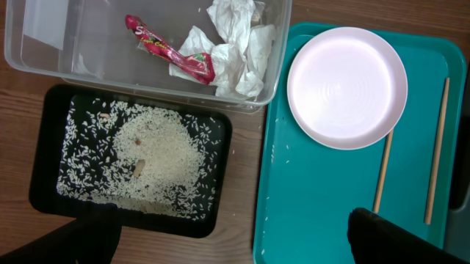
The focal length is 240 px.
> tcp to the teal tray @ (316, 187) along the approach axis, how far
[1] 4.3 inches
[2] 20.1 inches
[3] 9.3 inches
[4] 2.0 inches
3
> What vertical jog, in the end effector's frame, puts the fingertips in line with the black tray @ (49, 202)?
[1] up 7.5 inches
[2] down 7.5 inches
2
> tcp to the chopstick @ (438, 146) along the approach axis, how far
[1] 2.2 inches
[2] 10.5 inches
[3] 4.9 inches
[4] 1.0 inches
2
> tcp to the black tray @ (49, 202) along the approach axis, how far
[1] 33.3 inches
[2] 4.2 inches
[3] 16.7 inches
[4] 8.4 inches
4
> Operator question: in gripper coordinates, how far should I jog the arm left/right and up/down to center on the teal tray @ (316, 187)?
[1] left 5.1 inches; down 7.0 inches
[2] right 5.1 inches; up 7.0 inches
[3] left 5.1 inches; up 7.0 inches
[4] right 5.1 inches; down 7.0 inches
4
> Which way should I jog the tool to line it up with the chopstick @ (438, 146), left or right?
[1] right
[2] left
1
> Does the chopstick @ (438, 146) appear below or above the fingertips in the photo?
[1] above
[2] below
1
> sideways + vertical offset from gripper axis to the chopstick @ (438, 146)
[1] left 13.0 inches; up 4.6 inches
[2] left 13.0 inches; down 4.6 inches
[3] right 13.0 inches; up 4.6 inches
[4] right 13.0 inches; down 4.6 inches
4
